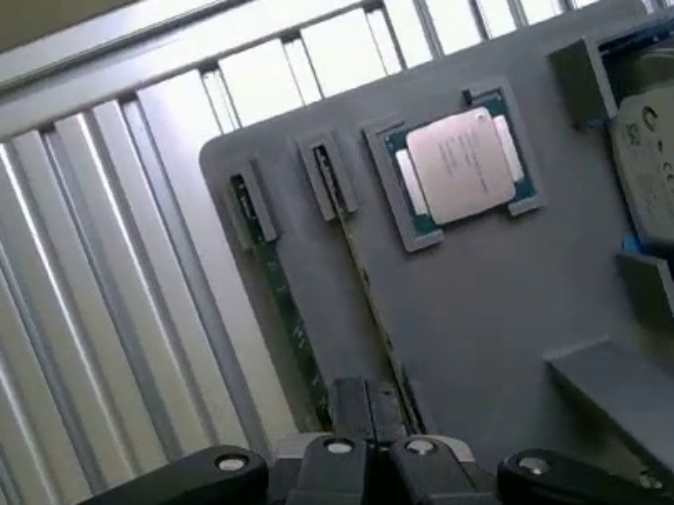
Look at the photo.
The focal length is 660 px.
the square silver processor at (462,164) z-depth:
27.8 cm
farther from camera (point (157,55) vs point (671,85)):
Point (157,55)
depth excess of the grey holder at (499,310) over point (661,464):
10.3 cm
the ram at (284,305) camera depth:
28.1 cm
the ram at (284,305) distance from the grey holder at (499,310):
9.8 cm
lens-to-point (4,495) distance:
31.8 cm
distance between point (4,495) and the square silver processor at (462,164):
26.9 cm
